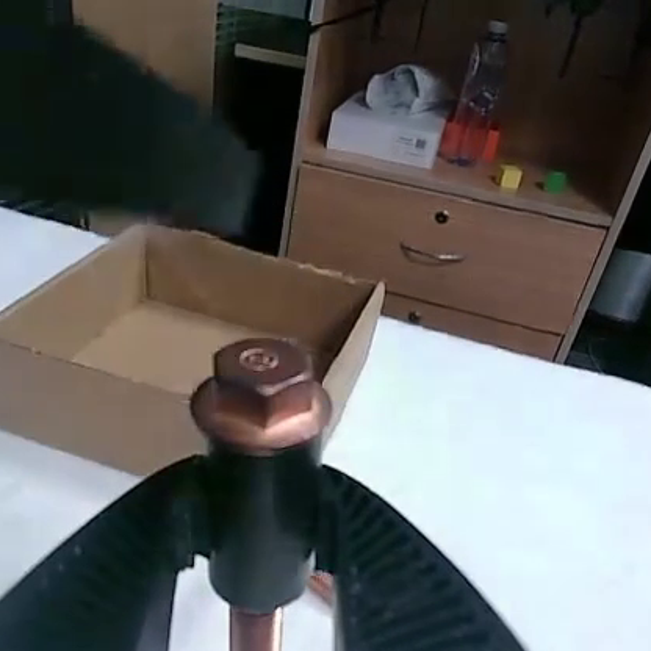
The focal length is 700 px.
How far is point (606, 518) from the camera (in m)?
0.335
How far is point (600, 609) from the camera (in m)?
0.286
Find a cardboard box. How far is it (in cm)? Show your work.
Position in the image: (406, 140)
Opposite edges: (332, 118), (438, 140)
Size in the image = √((438 − 332)² + (140 − 118)²) = 108 px
True size ≈ 18.4 cm
Depth = focal length × true size ÷ size in the image = 700 × 18.4 ÷ 108 = 119.3 cm
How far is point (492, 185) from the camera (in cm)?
117.8
